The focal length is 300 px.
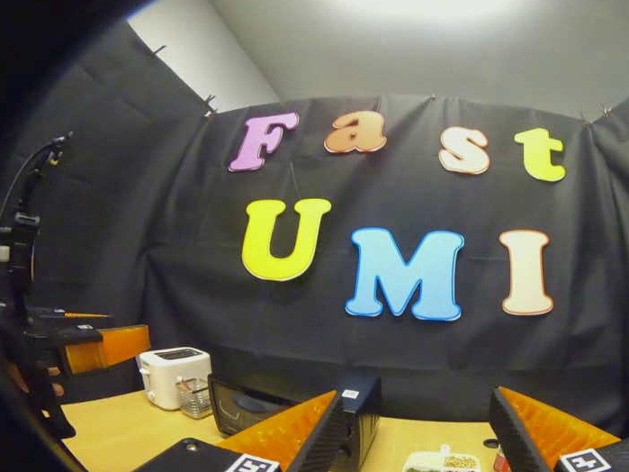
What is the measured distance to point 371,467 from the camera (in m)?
0.412

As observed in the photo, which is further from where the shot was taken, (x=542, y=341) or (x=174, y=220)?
(x=174, y=220)

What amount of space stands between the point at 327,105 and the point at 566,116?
3.551 ft

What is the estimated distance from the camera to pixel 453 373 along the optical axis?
2.128 ft

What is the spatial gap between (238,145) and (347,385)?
1.168 metres

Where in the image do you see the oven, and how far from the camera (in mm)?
(256, 408), 460 mm

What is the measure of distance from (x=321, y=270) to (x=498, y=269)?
1.783 feet

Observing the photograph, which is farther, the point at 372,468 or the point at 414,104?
the point at 414,104

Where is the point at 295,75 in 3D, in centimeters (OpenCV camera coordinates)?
(-30.7, -158.3, 220.1)

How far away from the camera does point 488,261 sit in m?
0.727

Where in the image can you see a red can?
(501,462)

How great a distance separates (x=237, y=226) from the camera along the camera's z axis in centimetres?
108.8

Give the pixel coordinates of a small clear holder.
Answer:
[195,397]

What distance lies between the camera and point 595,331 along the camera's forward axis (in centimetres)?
49.3

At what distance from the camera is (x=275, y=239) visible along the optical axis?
3.311 feet

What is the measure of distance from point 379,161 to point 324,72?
5.583ft

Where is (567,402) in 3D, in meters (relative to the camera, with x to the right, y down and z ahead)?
(0.678, 0.538, 0.449)

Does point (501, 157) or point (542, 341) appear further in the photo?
point (501, 157)

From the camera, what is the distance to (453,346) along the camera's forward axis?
67.9cm

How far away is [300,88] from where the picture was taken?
2.338 meters
